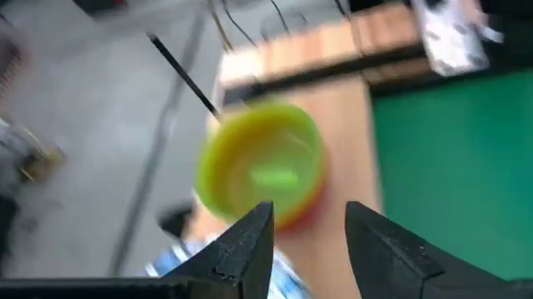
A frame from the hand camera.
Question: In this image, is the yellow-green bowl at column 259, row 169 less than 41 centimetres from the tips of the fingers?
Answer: Yes.

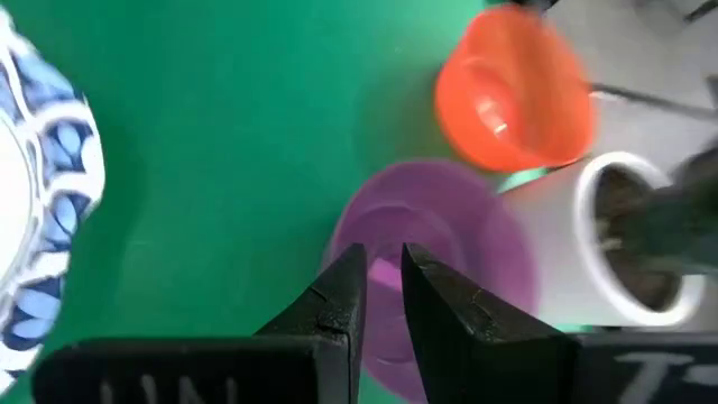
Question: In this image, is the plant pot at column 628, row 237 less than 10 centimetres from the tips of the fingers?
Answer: No.

